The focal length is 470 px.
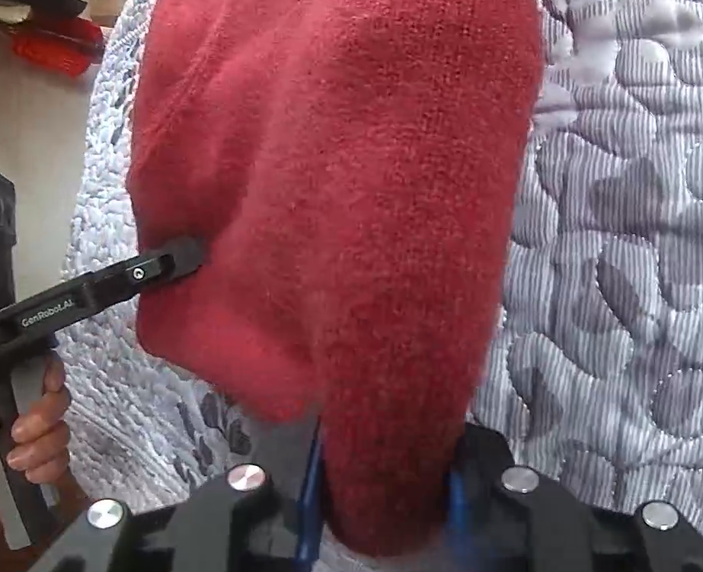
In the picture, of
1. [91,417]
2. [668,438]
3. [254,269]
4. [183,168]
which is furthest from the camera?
[91,417]

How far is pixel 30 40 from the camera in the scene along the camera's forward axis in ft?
4.998

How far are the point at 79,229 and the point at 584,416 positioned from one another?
54.4cm

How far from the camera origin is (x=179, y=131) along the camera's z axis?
203 mm

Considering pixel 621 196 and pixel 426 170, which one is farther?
pixel 621 196

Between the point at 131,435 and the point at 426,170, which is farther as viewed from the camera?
the point at 131,435

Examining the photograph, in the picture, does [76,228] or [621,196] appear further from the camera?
[76,228]

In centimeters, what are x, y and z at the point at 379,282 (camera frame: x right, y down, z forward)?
(0.5, -0.1, 8.2)

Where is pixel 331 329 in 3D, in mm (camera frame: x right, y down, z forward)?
(-4, 8, 88)

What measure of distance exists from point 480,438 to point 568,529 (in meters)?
0.032

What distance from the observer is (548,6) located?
13.1 centimetres

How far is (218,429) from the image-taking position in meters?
0.261

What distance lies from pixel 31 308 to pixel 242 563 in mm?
169

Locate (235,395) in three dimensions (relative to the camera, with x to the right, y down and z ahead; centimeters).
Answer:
(-5.0, 4.7, 19.4)

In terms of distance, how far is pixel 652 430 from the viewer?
0.105m

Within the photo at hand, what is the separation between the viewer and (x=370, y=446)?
88 mm

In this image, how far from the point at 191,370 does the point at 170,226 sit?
0.072 metres

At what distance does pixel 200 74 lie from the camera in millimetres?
197

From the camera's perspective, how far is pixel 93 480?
1.596 ft

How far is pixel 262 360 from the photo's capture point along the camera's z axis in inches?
7.13

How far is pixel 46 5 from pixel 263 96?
2.127 m

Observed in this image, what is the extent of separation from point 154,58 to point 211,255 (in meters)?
0.122

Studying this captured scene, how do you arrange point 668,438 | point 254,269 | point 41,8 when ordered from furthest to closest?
point 41,8
point 254,269
point 668,438
